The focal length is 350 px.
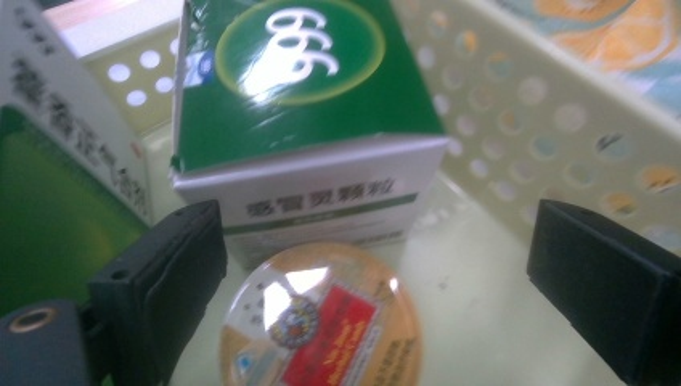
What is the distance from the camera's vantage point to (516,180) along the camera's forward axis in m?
0.145

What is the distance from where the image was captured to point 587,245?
0.074 metres

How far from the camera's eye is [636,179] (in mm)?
107

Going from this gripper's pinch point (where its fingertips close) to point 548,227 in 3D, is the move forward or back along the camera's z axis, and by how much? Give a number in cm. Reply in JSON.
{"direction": "back", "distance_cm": 2.8}

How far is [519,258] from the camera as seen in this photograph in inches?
6.25

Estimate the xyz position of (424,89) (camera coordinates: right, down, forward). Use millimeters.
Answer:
(25, -31, 103)

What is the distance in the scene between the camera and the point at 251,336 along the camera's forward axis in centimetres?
11.9

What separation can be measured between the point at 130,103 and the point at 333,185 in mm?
132

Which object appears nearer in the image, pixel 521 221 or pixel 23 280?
pixel 23 280

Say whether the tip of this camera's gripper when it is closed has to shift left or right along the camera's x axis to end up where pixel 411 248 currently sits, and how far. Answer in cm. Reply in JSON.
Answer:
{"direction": "right", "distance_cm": 2.3}

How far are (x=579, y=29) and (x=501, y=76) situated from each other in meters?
0.172

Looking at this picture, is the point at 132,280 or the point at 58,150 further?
the point at 58,150

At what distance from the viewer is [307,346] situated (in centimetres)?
11.8

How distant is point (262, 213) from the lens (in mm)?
110

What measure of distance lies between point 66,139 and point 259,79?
0.068m

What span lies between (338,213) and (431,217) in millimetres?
65

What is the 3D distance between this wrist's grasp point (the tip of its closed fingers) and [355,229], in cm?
2.3

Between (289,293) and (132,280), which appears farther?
(289,293)

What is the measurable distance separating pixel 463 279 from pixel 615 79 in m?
0.092

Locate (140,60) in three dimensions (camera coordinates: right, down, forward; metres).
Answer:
(-0.095, -0.063, 0.164)

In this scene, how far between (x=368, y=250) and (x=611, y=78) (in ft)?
0.350

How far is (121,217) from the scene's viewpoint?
5.38 inches

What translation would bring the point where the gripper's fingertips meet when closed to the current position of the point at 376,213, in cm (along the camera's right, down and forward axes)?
(0.3, 0.0, 1.3)

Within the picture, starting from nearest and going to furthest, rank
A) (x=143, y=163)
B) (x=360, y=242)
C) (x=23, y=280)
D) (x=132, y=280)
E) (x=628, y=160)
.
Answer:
1. (x=132, y=280)
2. (x=23, y=280)
3. (x=628, y=160)
4. (x=360, y=242)
5. (x=143, y=163)

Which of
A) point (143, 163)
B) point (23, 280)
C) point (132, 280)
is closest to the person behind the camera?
point (132, 280)

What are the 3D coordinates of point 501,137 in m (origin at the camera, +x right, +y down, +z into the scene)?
(0.064, -0.022, 0.139)

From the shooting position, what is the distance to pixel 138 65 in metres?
0.165
